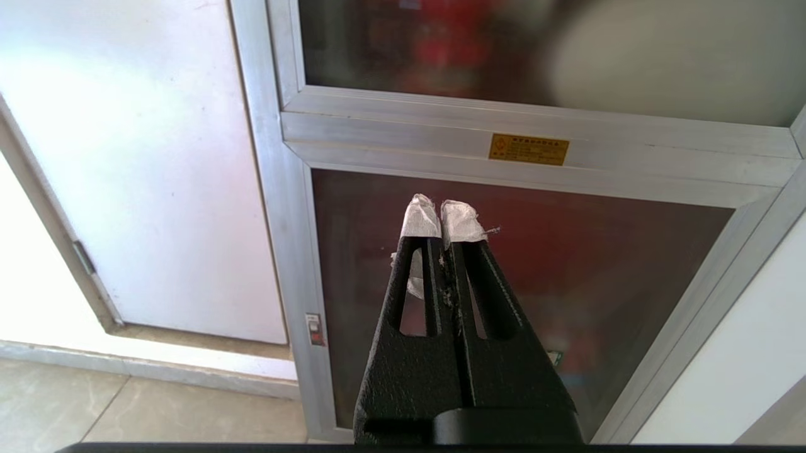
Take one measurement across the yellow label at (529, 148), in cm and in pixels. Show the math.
True size ≈ 9.4 cm
Opposite edges: (491, 145), (566, 152)
Size in the image = √((566 - 491)² + (152 - 145)²) = 75 px
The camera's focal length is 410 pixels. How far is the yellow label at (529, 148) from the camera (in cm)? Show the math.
Depth = focal length · true size / size in the image = 410 · 9.4 / 75 = 51.4 cm
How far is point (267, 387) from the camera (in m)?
1.232
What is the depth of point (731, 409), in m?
0.571
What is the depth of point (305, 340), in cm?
77.3
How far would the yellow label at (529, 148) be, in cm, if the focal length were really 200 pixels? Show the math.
Depth = focal length · true size / size in the image = 200 · 9.4 / 75 = 25.1 cm
